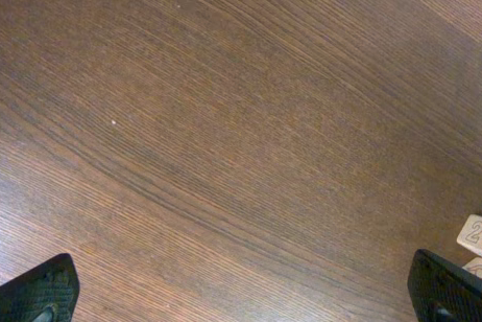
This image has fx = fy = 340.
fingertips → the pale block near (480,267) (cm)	31.0
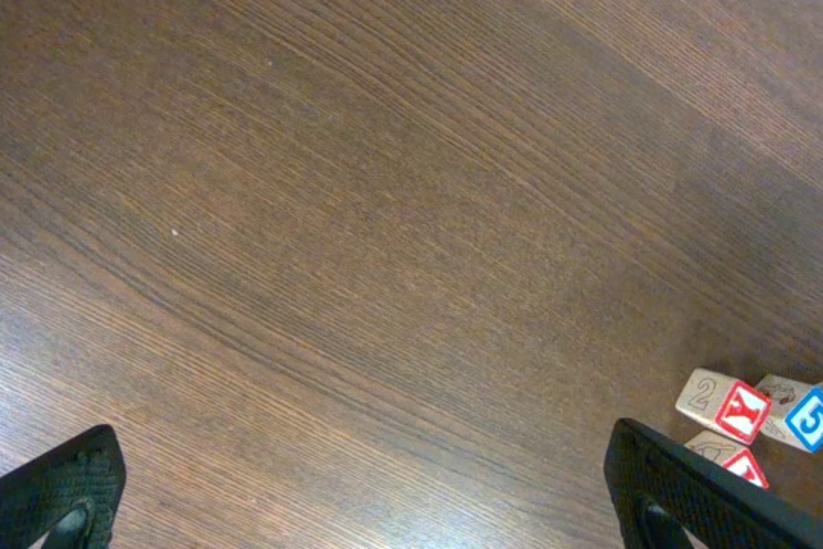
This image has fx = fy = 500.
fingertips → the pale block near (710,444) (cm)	30.9
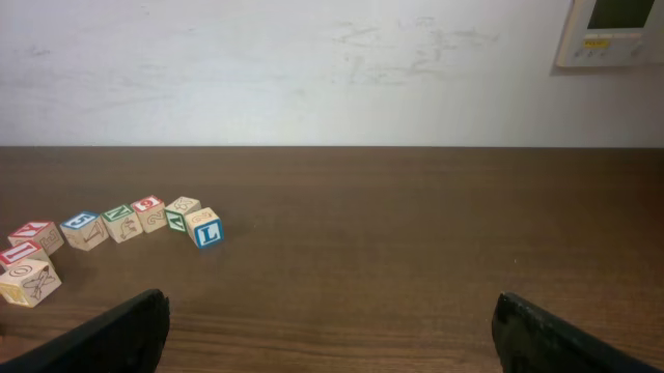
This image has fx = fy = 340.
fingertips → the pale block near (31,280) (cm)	35.2
